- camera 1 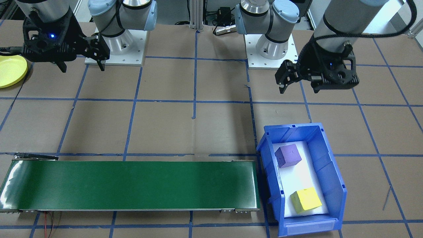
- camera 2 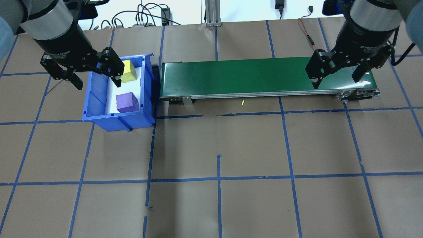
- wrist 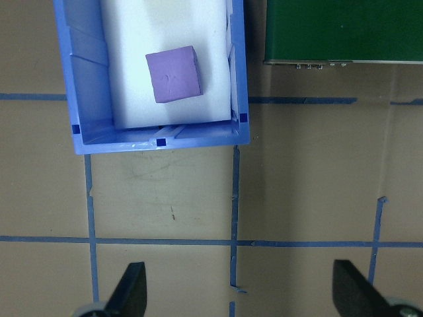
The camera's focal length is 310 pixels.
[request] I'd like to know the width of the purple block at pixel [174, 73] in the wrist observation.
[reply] 0.064 meters
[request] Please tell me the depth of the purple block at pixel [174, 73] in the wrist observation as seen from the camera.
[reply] 0.402 meters
